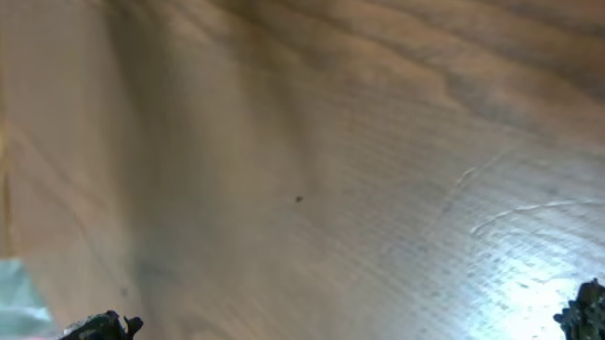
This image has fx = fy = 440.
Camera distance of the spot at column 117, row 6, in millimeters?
Roughly 367 millimeters.
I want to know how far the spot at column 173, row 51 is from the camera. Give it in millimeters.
Somewhere near 308 millimeters.
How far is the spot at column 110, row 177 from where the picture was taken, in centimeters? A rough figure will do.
Somewhere near 42 centimeters.
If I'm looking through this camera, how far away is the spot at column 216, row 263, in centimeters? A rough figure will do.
Roughly 30 centimeters from the viewpoint.
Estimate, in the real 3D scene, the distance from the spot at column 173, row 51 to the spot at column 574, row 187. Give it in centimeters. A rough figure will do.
Straight line: 26 centimeters.
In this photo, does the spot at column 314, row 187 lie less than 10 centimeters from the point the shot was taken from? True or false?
false
